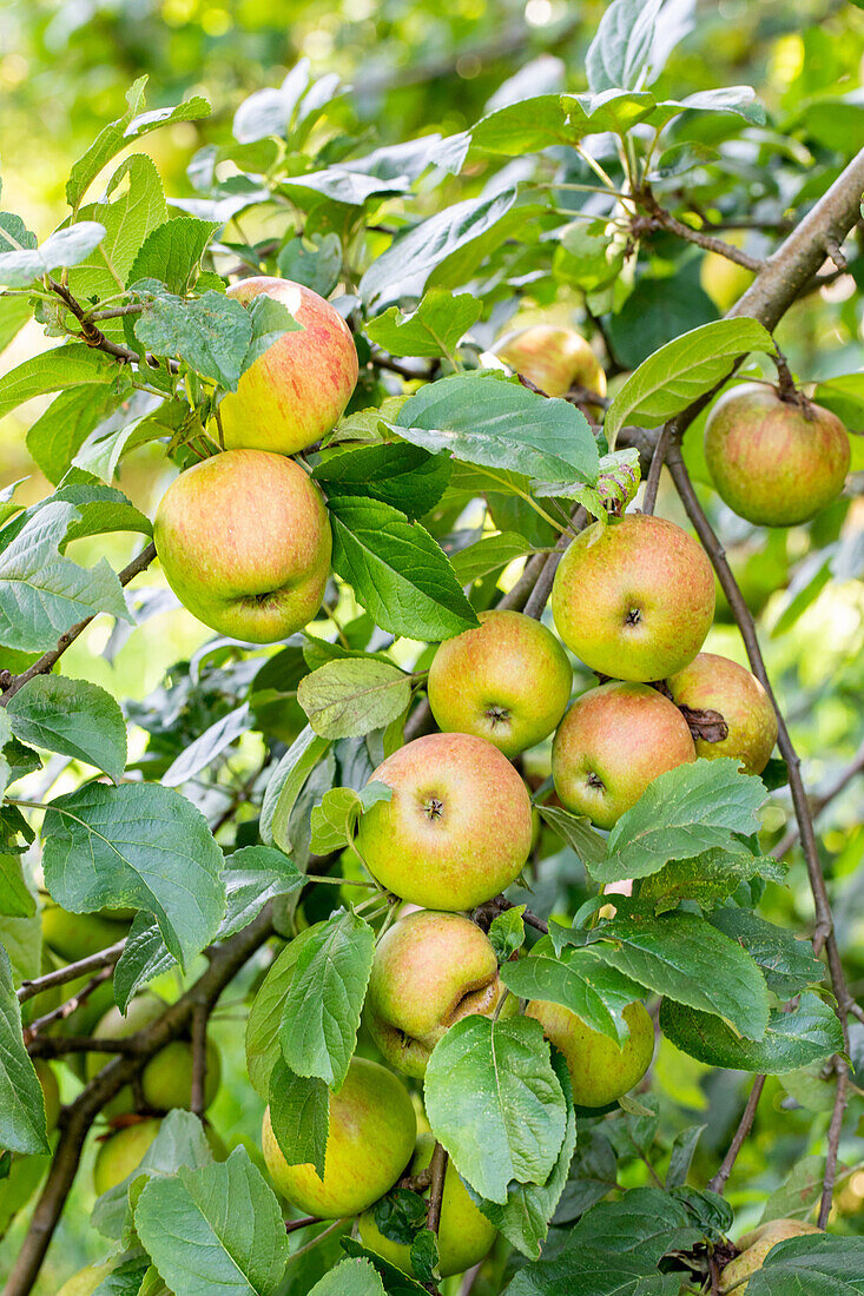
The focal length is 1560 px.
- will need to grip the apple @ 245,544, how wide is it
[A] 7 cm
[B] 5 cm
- A
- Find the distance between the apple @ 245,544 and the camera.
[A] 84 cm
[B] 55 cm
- B
